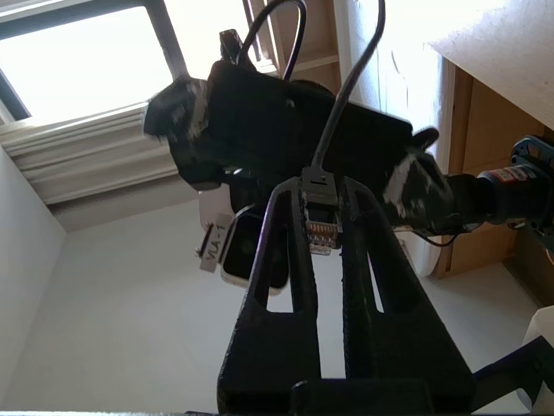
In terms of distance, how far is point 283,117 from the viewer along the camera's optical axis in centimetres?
20.9

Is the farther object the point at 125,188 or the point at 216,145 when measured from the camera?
the point at 125,188

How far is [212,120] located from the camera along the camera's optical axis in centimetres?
21.1

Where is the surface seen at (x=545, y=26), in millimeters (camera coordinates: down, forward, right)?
(-207, 436, 305)

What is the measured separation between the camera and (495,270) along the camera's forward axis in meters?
2.059

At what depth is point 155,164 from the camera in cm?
344.6

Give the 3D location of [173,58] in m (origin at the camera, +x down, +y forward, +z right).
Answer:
(-1.174, 3.106, -0.811)

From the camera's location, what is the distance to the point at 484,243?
6.273 feet

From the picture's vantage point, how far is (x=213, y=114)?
8.28 inches

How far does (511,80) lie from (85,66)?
3376 mm

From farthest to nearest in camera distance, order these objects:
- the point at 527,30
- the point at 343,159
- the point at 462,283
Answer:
the point at 462,283 > the point at 527,30 > the point at 343,159

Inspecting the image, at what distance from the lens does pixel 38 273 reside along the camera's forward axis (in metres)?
3.041

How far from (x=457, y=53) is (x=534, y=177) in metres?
0.240

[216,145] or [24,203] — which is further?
[24,203]

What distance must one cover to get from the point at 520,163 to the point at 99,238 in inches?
135.88

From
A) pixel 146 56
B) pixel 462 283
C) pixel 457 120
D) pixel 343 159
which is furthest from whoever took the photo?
pixel 146 56

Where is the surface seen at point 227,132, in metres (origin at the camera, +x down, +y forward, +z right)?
(-0.040, 0.213, -0.026)

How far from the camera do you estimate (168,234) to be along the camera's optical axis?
331.2cm

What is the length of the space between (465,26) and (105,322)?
2.678 meters

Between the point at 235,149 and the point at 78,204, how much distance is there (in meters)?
3.765

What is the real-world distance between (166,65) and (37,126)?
1134 millimetres

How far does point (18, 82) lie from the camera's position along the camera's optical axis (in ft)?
10.413
